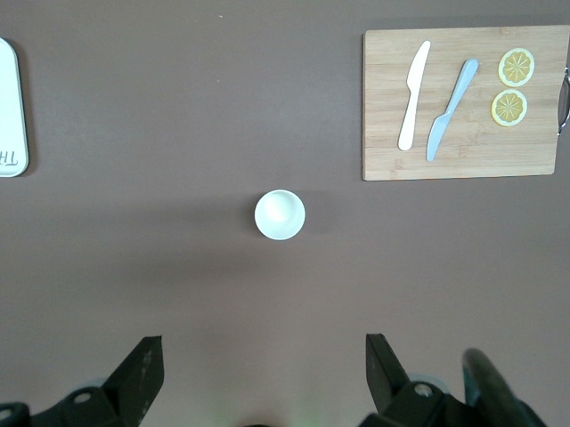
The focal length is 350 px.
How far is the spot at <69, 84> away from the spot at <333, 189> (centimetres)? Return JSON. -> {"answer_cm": 46.9}
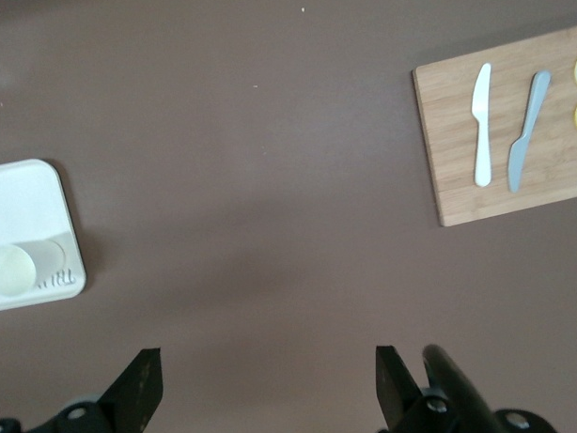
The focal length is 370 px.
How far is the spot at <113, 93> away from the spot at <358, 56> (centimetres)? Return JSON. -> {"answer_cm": 36.6}
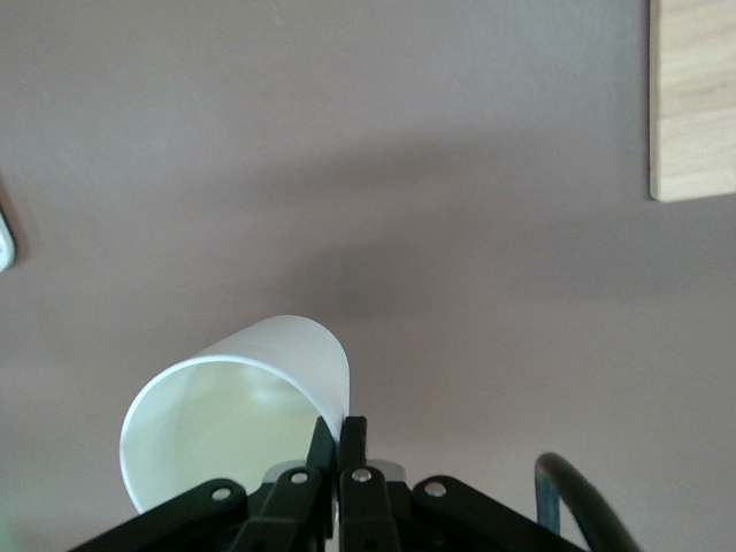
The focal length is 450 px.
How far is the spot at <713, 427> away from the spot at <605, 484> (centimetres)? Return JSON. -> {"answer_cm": 10.3}
